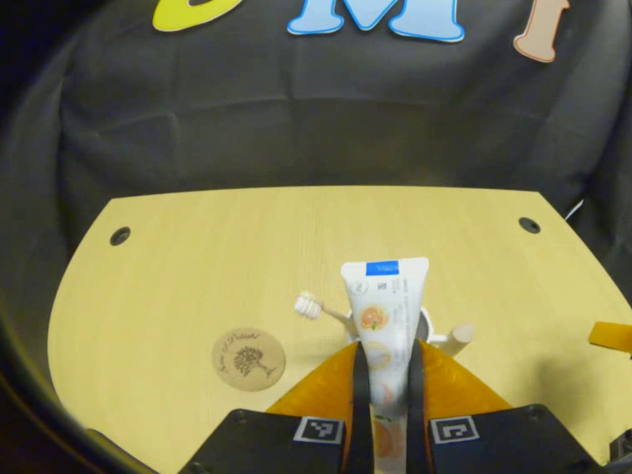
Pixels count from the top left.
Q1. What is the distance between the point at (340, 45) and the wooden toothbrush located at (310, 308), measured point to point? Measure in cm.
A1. 60.6

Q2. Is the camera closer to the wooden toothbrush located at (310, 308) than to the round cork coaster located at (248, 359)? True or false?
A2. True.

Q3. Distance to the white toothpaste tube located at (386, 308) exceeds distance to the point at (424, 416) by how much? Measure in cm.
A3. 4.9

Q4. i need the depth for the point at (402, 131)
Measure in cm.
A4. 57.3

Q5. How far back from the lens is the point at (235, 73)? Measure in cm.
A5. 51.1

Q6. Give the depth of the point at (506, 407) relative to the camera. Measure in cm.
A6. 5.9

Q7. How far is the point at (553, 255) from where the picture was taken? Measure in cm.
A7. 38.3

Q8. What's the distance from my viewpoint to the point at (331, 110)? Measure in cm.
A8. 56.3

